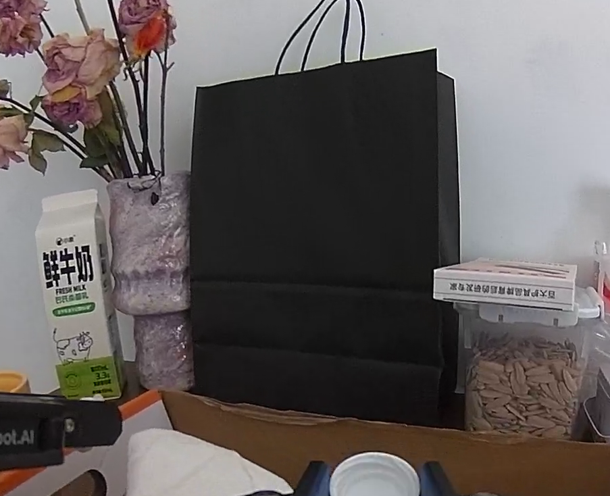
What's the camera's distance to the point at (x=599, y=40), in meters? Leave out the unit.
0.419

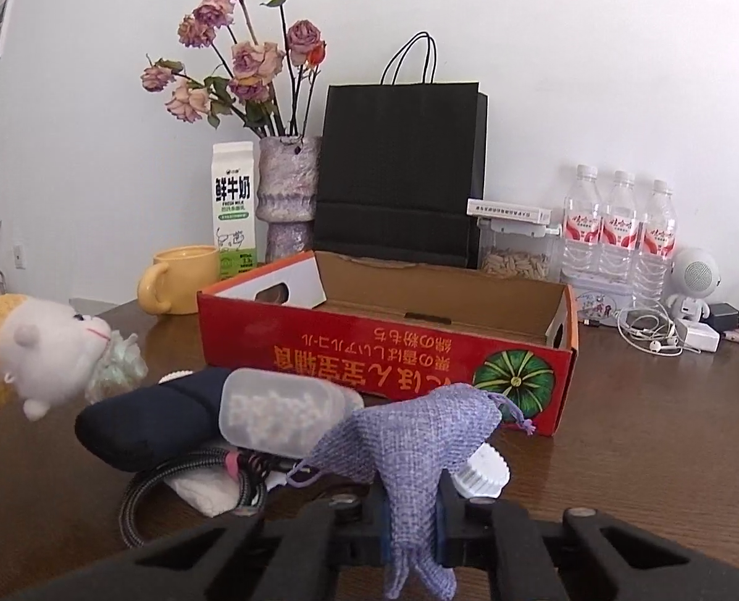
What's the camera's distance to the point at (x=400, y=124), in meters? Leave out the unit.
0.670

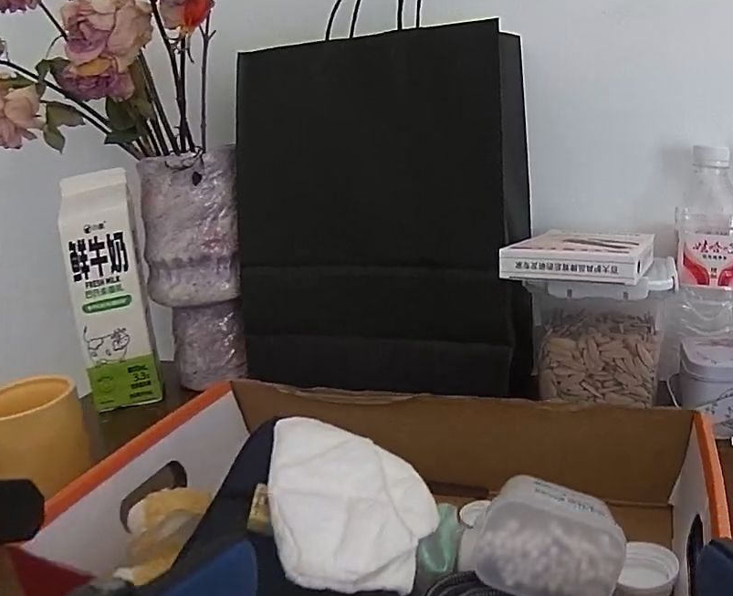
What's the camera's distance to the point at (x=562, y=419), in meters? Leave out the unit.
0.399

